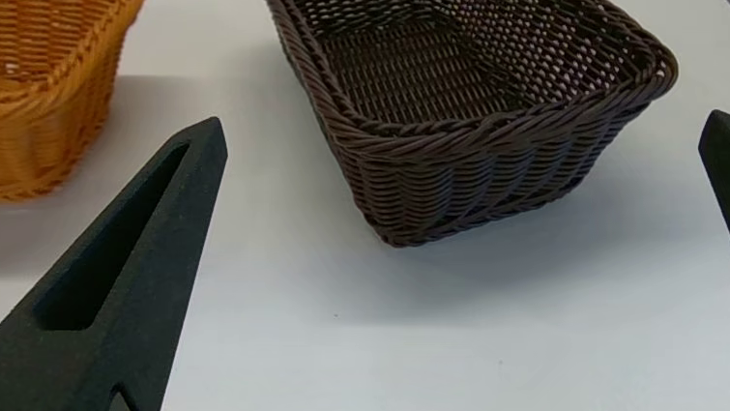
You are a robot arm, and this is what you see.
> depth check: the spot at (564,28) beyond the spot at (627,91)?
yes
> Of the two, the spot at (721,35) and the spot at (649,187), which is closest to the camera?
the spot at (649,187)
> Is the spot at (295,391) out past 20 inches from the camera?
no
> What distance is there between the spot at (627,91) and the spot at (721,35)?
11.1 inches
